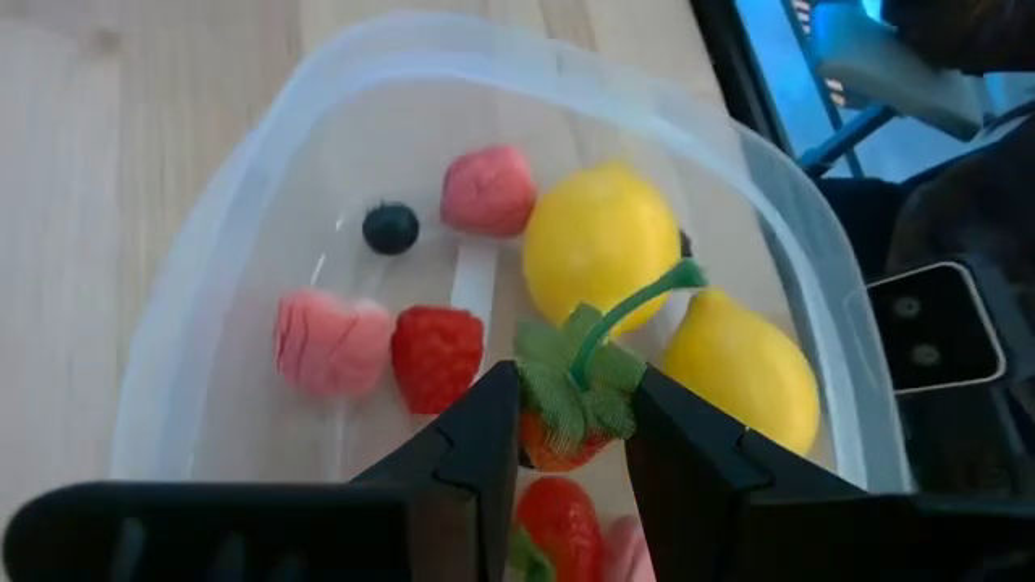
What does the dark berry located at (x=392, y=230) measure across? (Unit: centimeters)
1.5 centimeters
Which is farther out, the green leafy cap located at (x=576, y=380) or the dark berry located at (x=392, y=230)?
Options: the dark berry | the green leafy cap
the dark berry
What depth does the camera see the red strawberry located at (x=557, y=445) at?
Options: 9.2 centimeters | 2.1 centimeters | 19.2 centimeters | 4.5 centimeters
9.2 centimeters
